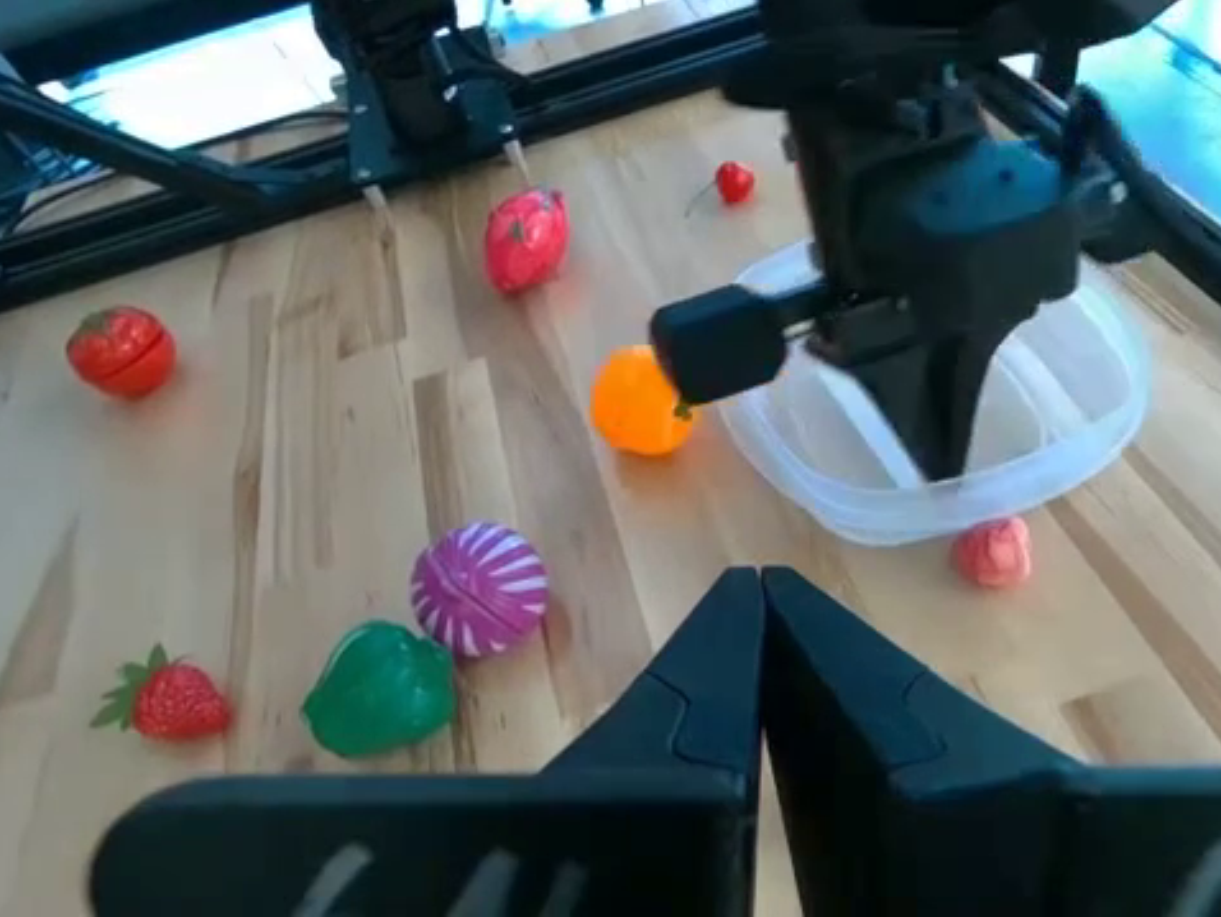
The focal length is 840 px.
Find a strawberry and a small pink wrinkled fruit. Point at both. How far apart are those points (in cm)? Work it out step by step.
Strawberry: at (169, 701), depth ~ 33.8 cm
Small pink wrinkled fruit: at (992, 558), depth ~ 32.7 cm
Difference in the image plane ~ 33.7 cm
Depth difference = 33.8 - 32.7 = 1.1 cm
Distance = sqrt(difference in the image plane**2 + depth difference**2) = sqrt(33.7**2 + 1.1**2) = 33.7 cm
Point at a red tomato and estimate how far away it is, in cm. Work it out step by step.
Pixel: (118, 351)
Opposite edges: (89, 385), (154, 320)
Apparent size = sqrt((154 - 89)**2 + (385 - 320)**2) = 92 px
Actual size ~ 5.2 cm
Depth = focal length * actual size / apparent size = 840 * 5.2 / 92 = 47.5 cm
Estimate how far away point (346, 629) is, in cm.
37.4
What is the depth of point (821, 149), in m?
0.270
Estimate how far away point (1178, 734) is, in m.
0.290
